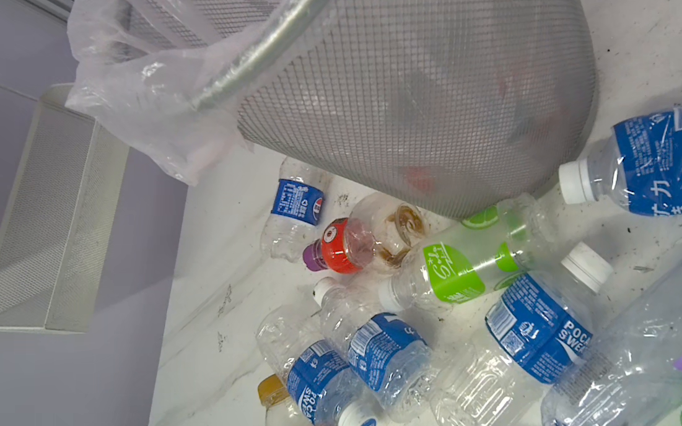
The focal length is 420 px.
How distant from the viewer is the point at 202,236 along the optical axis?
75.1cm

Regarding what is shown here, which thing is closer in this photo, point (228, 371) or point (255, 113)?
point (255, 113)

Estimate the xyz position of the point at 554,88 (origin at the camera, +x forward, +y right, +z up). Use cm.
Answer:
(26.9, 14.7, 8.0)

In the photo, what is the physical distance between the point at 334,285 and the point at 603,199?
0.884 feet

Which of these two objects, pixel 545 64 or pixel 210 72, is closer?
pixel 210 72

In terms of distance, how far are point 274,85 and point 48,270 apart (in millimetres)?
637

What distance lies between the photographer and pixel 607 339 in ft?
0.810

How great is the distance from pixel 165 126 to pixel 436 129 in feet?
0.469

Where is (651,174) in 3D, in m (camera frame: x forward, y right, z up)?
(0.250, 0.206, 0.024)

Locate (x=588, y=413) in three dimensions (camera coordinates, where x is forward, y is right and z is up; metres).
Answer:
(0.242, 0.156, -0.119)

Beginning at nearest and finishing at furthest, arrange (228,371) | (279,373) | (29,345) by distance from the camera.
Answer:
(279,373) → (228,371) → (29,345)

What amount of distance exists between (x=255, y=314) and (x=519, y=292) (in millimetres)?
401

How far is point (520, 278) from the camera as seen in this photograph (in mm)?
292

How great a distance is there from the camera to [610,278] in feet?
0.961

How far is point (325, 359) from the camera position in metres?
0.414

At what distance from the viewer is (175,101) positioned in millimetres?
193

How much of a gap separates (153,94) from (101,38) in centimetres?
11.4

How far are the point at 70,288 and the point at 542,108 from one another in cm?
59.0

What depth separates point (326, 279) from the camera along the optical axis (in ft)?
1.495

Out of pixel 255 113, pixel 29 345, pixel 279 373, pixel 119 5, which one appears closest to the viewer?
pixel 255 113

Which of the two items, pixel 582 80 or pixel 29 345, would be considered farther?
pixel 29 345

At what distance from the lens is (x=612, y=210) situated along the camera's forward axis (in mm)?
302

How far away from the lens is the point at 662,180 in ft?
0.804
